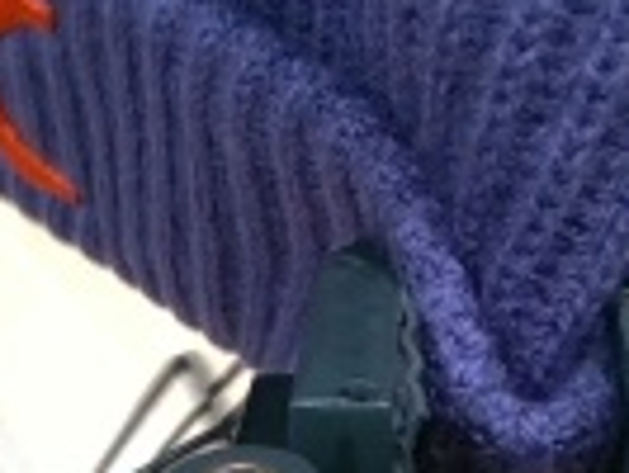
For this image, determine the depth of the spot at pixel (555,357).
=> Somewhere near 9.0 centimetres.
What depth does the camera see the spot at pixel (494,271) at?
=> I'd say 9.1 centimetres.
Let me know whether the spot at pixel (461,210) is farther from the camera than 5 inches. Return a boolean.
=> False
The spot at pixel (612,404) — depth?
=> Close to 8.9 centimetres.
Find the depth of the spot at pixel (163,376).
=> It's 41.7 centimetres away.
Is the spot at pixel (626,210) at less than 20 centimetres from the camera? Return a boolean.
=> True
